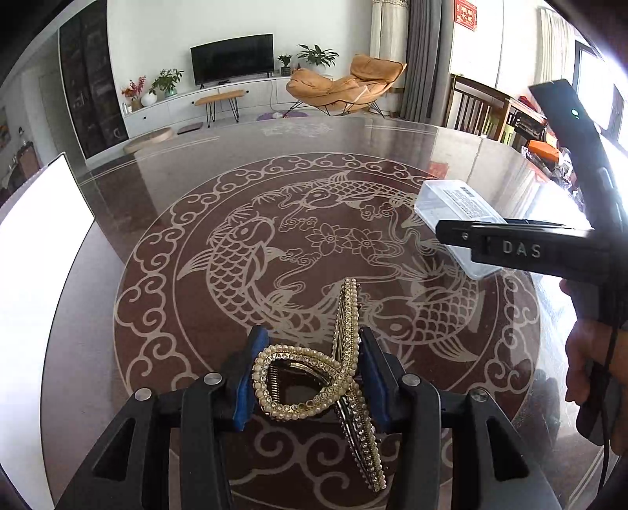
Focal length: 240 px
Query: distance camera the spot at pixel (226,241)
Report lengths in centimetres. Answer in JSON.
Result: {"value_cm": 17.9}
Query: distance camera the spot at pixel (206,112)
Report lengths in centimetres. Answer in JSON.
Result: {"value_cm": 201.2}
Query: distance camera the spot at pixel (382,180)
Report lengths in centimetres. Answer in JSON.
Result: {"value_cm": 24.0}
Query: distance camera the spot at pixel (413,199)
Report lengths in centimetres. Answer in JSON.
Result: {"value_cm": 21.8}
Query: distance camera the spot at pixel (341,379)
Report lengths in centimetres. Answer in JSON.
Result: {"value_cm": 9.1}
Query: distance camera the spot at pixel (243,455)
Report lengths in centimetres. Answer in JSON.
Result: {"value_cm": 8.9}
